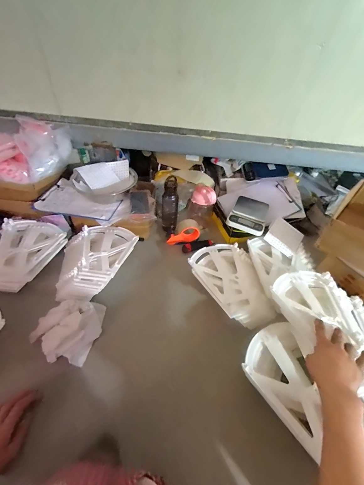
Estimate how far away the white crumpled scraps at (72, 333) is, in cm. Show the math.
Edges: (30, 334), (100, 334)
Real size ~ 19.8 cm
Size in pixels = 100 - 30 = 70 px
Focal length ~ 210 px
Depth = focal length * real size / size in pixels = 210 * 19.8 / 70 = 59.4 cm
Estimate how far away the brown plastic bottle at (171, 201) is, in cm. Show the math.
Edges: (171, 175), (169, 236)
Real size ~ 24.9 cm
Size in pixels = sqrt((171 - 169)**2 + (236 - 175)**2) = 61 px
Depth = focal length * real size / size in pixels = 210 * 24.9 / 61 = 85.7 cm
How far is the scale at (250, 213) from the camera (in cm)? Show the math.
Edges: (227, 216), (264, 228)
Real size ~ 16.3 cm
Size in pixels = sqrt((264 - 227)**2 + (228 - 216)**2) = 39 px
Depth = focal length * real size / size in pixels = 210 * 16.3 / 39 = 87.8 cm
